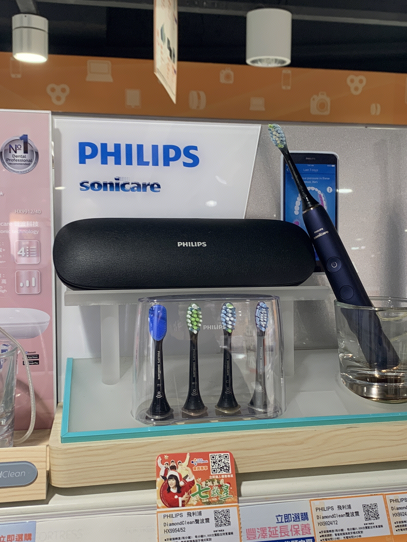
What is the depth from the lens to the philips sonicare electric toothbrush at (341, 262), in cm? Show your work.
Opposite edges: (269, 124), (388, 369)
Real size parallel to the image plane ≈ 25.6 cm
Size in the image = √((388 - 269)² + (369 - 124)²) = 272 px
Focal length ≈ 630 px
Depth = focal length · real size / size in the image = 630 · 25.6 / 272 = 59.3 cm
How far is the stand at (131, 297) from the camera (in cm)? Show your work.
Opposite edges: (65, 305), (329, 293)
Real size parallel to the image plane ≈ 23.9 cm
Size in the image = √((329 - 65)² + (305 - 293)²) = 264 px
Depth = focal length · real size / size in the image = 630 · 23.9 / 264 = 57.0 cm
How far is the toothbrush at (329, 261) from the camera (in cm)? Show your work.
Opposite edges: (268, 125), (387, 368)
Real size parallel to the image plane ≈ 25.4 cm
Size in the image = √((387 - 268)² + (368 - 125)²) = 271 px
Depth = focal length · real size / size in the image = 630 · 25.4 / 271 = 59.0 cm
